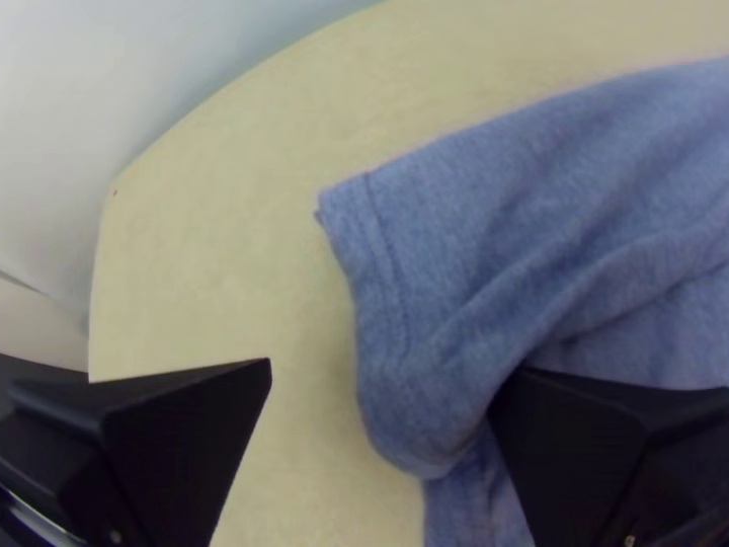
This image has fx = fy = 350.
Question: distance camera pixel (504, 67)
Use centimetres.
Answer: Roughly 15.4 cm

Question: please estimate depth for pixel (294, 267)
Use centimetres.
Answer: Roughly 16.4 cm

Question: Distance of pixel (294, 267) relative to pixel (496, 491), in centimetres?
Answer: Roughly 12.9 cm

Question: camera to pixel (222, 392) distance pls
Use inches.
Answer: Roughly 3.0 in

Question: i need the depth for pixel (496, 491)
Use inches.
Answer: Roughly 3.6 in

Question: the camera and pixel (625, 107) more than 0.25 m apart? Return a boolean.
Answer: False

